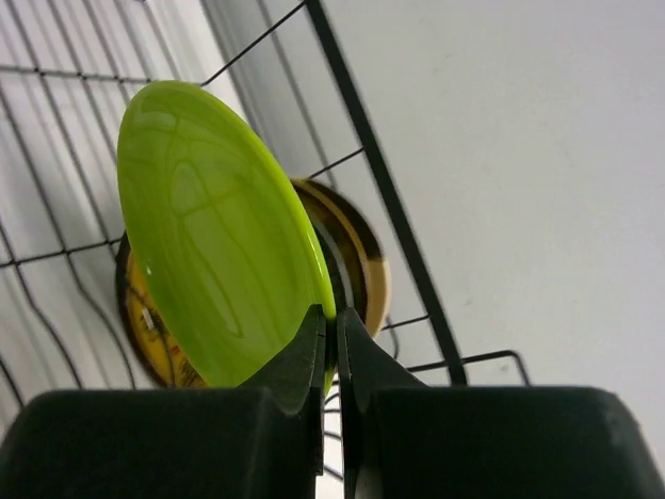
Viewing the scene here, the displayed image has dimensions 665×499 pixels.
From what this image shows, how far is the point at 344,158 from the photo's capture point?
477 millimetres

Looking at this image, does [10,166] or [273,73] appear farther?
[273,73]

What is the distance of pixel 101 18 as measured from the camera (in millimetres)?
341

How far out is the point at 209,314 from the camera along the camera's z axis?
20.1 centimetres

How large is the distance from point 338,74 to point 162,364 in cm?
23.9

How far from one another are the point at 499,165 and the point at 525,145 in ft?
0.10

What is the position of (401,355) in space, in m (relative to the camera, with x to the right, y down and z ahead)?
(0.080, 0.124, 0.486)

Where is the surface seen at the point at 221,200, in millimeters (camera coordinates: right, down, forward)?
(-44, -19, 166)

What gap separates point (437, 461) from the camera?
0.112 feet

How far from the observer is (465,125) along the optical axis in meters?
0.41

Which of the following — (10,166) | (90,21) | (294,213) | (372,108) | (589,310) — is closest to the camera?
(294,213)

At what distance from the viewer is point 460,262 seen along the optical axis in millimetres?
434

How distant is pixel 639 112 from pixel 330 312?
0.35 metres

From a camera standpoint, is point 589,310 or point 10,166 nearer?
point 10,166

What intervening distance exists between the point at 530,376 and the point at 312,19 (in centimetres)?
38.5

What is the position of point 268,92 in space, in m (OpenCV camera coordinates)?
(-0.075, -0.184, 0.493)

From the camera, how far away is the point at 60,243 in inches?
10.45

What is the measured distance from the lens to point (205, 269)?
19.1 centimetres

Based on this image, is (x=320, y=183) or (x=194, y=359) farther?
(x=320, y=183)

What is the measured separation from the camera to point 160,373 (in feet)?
0.92

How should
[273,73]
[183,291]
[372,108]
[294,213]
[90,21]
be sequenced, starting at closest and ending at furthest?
[294,213] → [183,291] → [90,21] → [372,108] → [273,73]

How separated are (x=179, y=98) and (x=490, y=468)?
0.510 ft

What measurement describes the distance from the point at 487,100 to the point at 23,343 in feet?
1.33
